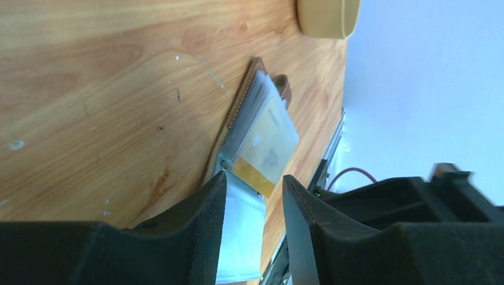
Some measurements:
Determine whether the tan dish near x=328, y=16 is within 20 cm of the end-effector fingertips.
Yes
